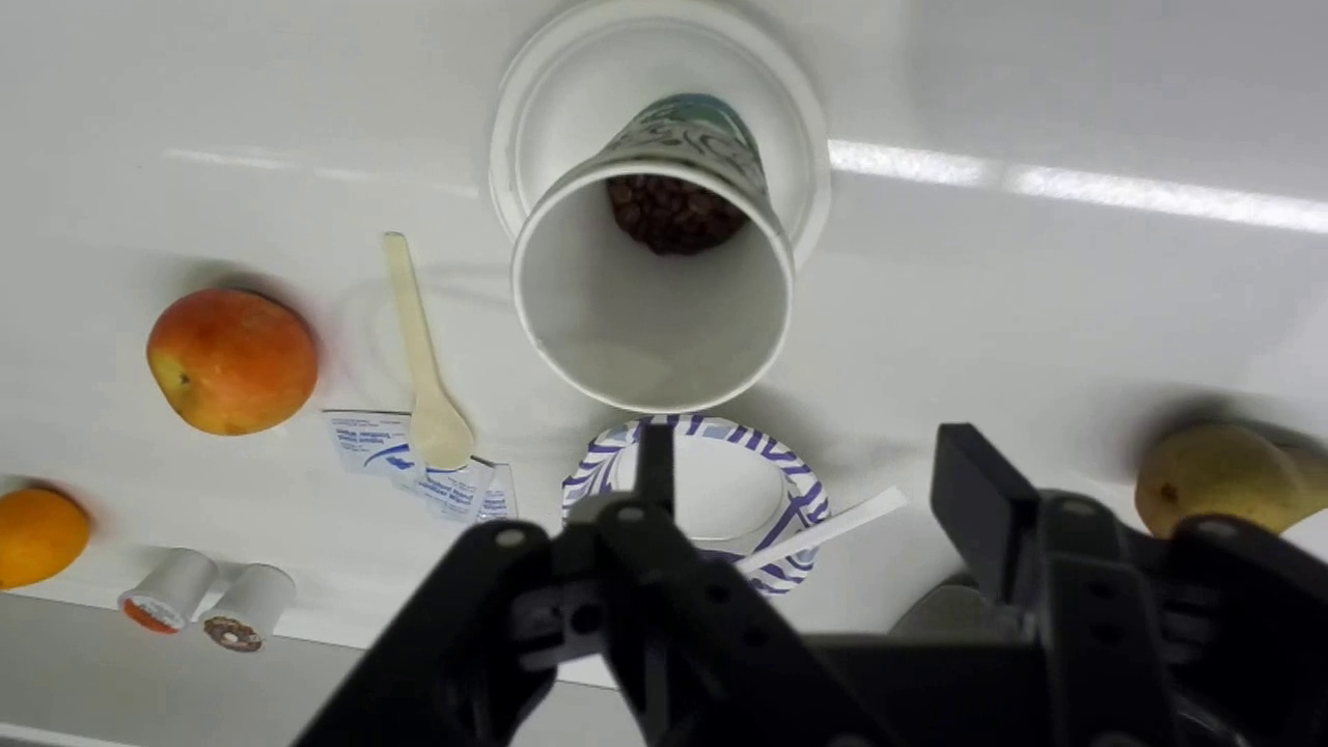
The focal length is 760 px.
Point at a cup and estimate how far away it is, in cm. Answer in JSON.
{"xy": [657, 330], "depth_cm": 28.6}
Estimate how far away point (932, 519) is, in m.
0.444
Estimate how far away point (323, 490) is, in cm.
49.1
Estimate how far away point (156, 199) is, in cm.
38.2
